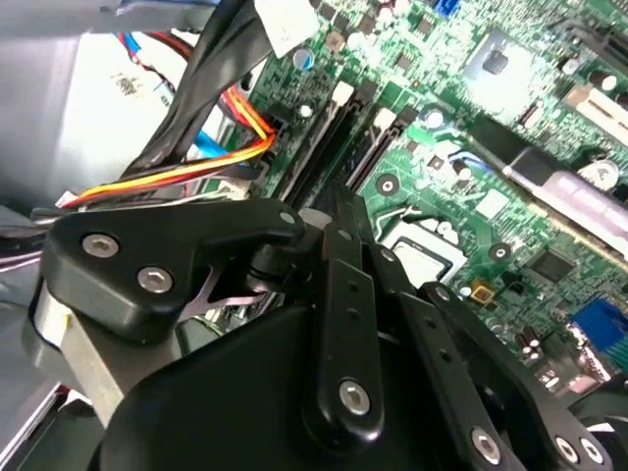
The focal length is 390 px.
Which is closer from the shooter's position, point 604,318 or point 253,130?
point 253,130

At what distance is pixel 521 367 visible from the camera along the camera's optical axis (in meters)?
0.102

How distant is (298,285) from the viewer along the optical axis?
0.381 ft

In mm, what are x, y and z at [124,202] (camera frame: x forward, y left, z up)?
(155, 76, 12)

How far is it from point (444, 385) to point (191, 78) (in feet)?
0.357

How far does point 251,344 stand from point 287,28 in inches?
3.12

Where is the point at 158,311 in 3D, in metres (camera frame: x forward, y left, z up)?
(0.069, 0.028, -0.014)

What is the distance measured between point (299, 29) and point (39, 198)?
21.9cm

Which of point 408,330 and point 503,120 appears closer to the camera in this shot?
point 408,330

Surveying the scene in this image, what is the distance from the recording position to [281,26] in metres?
0.101

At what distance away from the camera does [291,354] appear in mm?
76

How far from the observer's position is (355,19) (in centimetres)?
16.3

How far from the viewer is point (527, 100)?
17.4cm

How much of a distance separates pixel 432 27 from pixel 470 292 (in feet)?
0.457

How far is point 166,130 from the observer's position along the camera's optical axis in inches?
5.35

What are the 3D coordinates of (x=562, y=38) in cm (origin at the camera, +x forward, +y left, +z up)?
(16.1, -10.5, 8.1)

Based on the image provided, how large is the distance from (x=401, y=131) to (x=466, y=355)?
0.333 ft

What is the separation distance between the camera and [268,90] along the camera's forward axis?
0.180 m

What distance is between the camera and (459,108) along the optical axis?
0.584ft

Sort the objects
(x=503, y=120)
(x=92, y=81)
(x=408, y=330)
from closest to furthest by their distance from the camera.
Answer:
1. (x=408, y=330)
2. (x=503, y=120)
3. (x=92, y=81)

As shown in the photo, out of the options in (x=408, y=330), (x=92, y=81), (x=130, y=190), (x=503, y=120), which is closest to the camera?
(x=408, y=330)

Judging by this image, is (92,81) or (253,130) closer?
(253,130)

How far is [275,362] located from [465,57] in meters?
0.156
